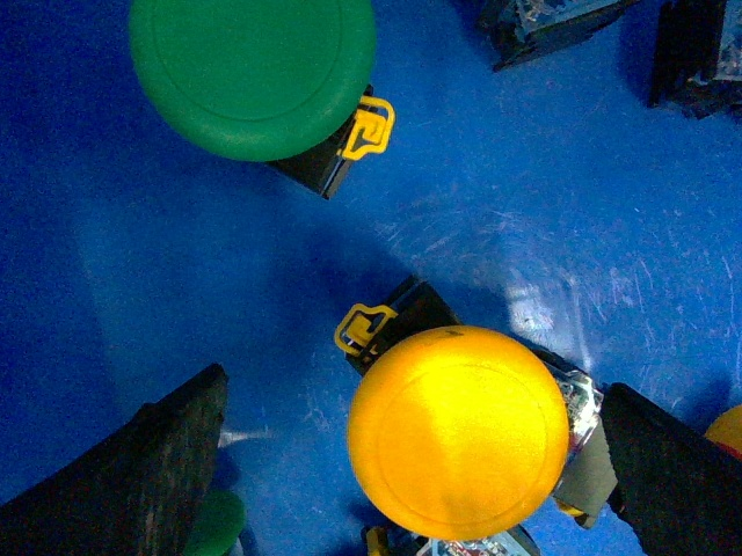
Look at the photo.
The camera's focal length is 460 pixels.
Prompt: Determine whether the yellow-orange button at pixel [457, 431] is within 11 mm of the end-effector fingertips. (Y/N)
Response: N

